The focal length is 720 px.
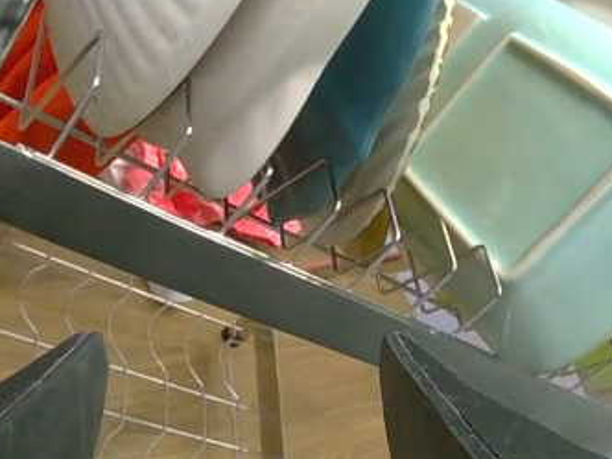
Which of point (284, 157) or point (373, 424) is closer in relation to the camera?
point (284, 157)

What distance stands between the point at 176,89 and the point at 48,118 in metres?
0.060

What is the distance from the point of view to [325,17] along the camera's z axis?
0.648ft

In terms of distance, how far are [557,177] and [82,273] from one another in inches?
19.06

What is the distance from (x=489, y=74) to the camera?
0.336 m

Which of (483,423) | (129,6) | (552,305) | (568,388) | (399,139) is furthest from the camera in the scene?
(568,388)

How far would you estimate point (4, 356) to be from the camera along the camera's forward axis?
0.558 m

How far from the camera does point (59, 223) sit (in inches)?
8.33

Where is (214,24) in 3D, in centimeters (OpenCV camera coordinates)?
(-2.4, -5.4, 19.1)

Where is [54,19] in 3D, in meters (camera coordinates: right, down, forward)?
(-0.082, -0.068, 0.232)

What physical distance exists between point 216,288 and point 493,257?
118mm

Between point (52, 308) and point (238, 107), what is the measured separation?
1.510 feet

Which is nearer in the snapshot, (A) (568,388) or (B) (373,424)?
(A) (568,388)

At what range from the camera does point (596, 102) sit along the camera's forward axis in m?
0.291

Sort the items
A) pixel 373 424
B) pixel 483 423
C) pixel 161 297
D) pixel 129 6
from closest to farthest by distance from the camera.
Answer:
pixel 483 423 < pixel 129 6 < pixel 161 297 < pixel 373 424

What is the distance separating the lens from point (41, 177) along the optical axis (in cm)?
19.7

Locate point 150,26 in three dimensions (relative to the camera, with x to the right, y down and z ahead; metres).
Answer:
(-0.043, -0.056, 0.199)

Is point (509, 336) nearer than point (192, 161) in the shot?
No

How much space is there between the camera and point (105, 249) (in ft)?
0.727

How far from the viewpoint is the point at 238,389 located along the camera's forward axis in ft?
2.334

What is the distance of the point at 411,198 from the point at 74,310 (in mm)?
397

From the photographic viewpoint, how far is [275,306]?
25.2 centimetres

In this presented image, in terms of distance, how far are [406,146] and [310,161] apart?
0.110ft
